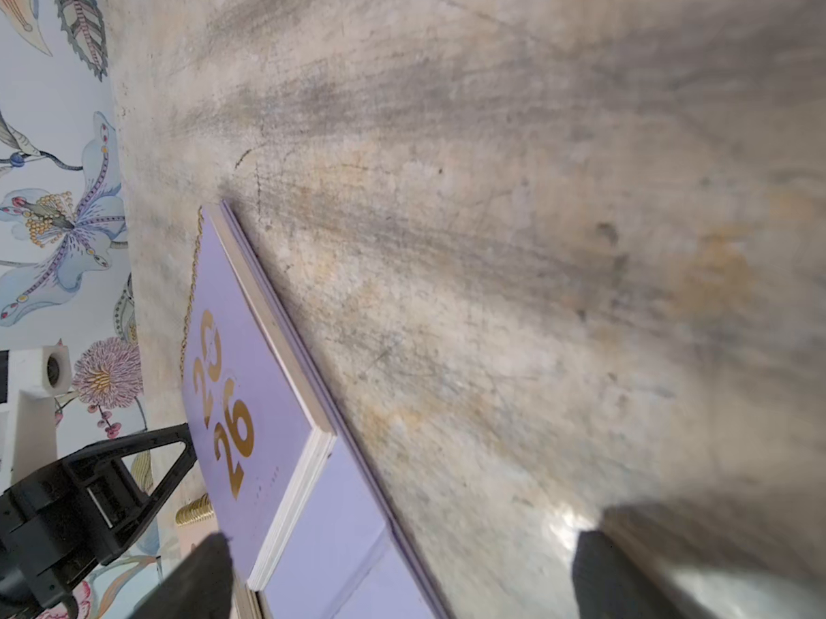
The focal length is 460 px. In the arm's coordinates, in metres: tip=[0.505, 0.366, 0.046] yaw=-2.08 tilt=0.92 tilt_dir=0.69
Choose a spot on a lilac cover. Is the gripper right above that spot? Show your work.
Lilac cover: at (281, 427)
Where the gripper would land: (502, 511)
Error right in the picture ~ -0.102 m
Error up in the picture ~ -0.010 m (as if seen from straight overhead; perspective puts the point's pixel above the landing spot)
Picture right, in the arm's axes = (cos(yaw), sin(yaw)) = (cos(-2.08), sin(-2.08)) = (-0.487, -0.873)
Picture up, in the arm's axes = (-sin(yaw), cos(yaw)) = (0.873, -0.487)
Move = error right * picture right + error up * picture up = -0.102 * (-0.487, -0.873) + (-0.010) * (0.873, -0.487) = (0.041, 0.094) m
Goal = tip + move = (0.505, 0.366) + (0.041, 0.094) = (0.546, 0.460) m
Distance to move = sqrt(0.041**2 + 0.094**2) = 0.103 m
Lined up (within 0.02 m)? 0.103 >= 0.02, so no
